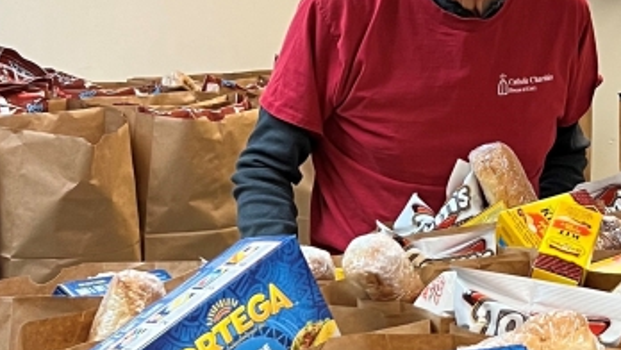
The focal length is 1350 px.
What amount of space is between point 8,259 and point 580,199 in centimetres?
126

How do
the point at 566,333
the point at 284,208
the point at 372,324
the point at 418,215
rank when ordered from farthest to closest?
the point at 284,208 > the point at 418,215 > the point at 372,324 > the point at 566,333

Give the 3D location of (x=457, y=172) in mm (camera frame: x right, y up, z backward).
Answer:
(198, 4, -1807)

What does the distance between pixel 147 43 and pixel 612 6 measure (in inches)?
66.0

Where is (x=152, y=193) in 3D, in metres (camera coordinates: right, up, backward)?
(-0.31, -0.04, -2.71)

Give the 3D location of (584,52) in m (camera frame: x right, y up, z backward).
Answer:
(0.50, 0.22, -2.42)

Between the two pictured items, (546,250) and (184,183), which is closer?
(546,250)

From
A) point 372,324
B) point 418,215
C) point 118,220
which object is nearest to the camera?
point 372,324

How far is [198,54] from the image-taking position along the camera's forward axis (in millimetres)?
4465

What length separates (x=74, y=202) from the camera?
8.25 feet

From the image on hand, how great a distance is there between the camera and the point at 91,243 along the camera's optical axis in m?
2.55

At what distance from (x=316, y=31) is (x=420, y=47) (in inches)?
6.7

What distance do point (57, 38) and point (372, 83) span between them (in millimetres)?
2201

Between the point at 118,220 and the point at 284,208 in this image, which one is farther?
the point at 118,220

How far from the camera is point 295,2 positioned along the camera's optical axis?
4.57 metres

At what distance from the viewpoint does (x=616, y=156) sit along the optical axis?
15.8ft

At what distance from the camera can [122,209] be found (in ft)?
8.49

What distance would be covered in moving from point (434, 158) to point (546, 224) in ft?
2.43

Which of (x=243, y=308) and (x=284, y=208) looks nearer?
(x=243, y=308)

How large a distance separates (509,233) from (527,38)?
32.2 inches

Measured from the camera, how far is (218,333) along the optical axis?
1124 millimetres

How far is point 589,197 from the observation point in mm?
1644

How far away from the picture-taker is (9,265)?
2.52 m
